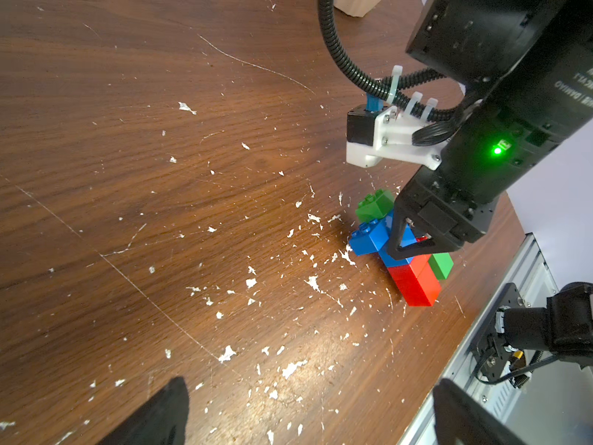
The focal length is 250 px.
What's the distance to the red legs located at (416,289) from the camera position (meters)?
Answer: 0.291 m.
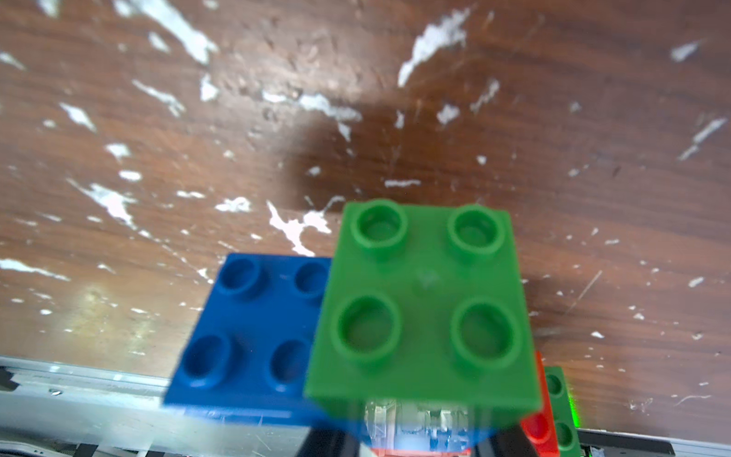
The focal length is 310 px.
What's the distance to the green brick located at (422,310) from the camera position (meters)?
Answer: 0.051 m.
